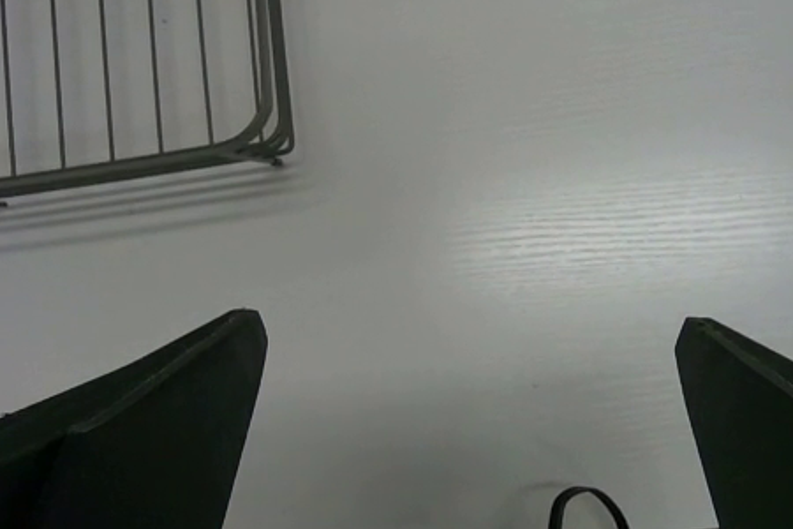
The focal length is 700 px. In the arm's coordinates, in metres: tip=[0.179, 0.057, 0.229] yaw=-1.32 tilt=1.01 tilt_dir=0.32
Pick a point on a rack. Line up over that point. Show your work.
Rack: pixel (96, 32)
Spot straight below the gripper: (517, 338)
Error right in the picture ≈ -0.258 m
Error up in the picture ≈ 0.188 m
Picture right, in the arm's axes = (cos(yaw), sin(yaw)) = (cos(-1.32), sin(-1.32)) = (0.248, -0.969)
Picture up, in the arm's axes = (-sin(yaw), cos(yaw)) = (0.969, 0.248)
Move = error right · picture right + error up · picture up = -0.258 · (0.248, -0.969) + 0.188 · (0.969, 0.248) = (0.118, 0.297) m
Target = tip + move = (0.179, 0.057) + (0.118, 0.297) = (0.297, 0.354) m
Distance to move = √(0.118² + 0.297²) = 0.320 m
Lined up to begin with (within 0.02 m)? 0.320 ≥ 0.02, so no
